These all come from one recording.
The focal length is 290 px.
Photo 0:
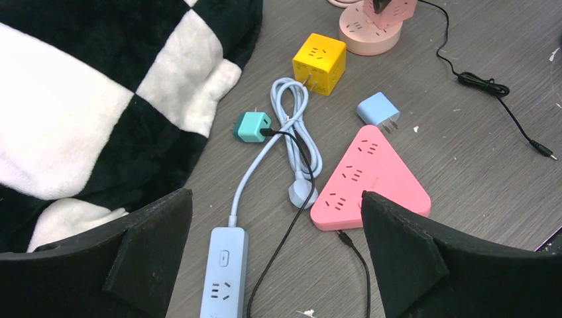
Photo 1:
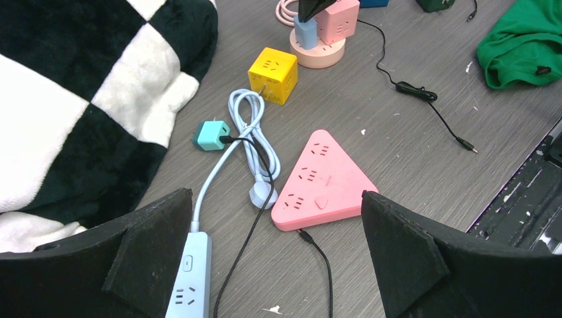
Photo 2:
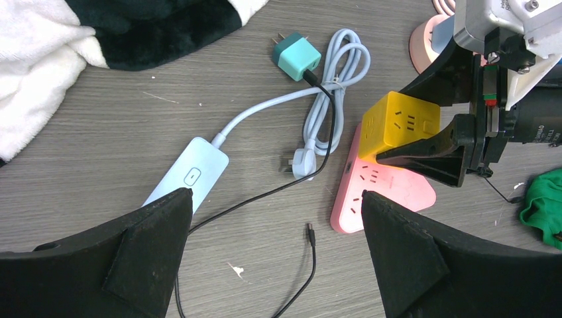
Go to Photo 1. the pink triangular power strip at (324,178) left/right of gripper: Right.
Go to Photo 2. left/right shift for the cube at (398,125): 117 millimeters right.
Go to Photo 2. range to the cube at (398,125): 276 millimeters.
